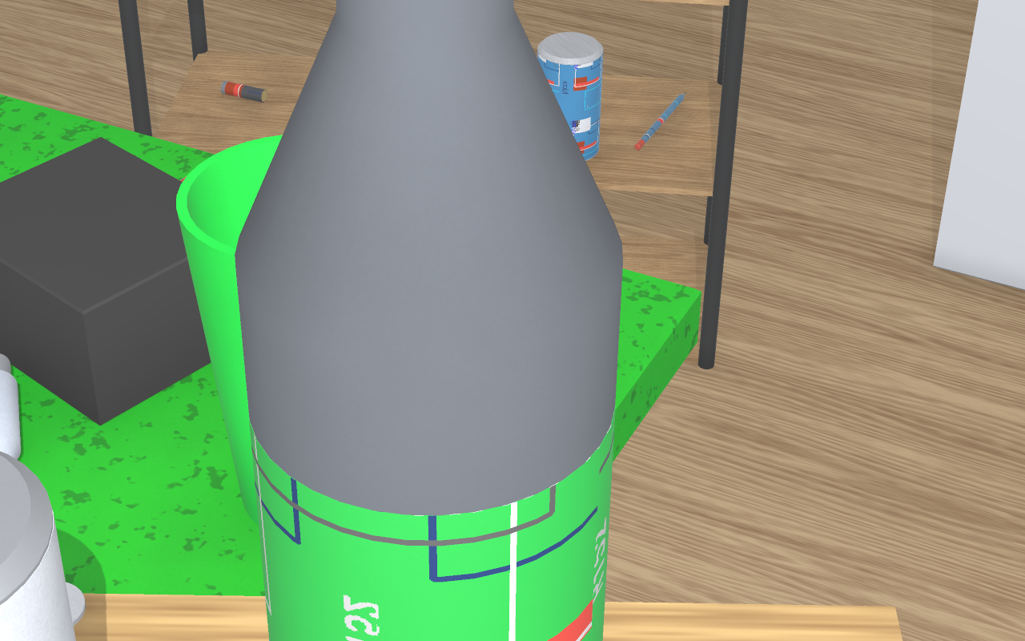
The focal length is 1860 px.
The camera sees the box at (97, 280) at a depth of 0.604 meters.
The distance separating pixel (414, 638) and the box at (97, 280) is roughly 0.269 meters.
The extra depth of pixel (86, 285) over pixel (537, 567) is 0.230 meters.
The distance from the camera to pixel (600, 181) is 1.883 meters.
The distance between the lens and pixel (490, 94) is 0.327 meters.
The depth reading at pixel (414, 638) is 0.373 meters.
